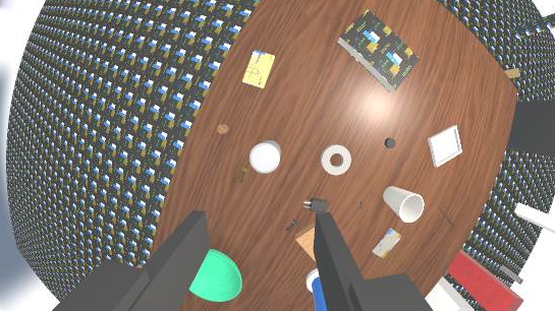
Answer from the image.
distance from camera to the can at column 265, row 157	36.4 centimetres
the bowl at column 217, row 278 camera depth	53.8 centimetres
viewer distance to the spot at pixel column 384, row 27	41.8 centimetres
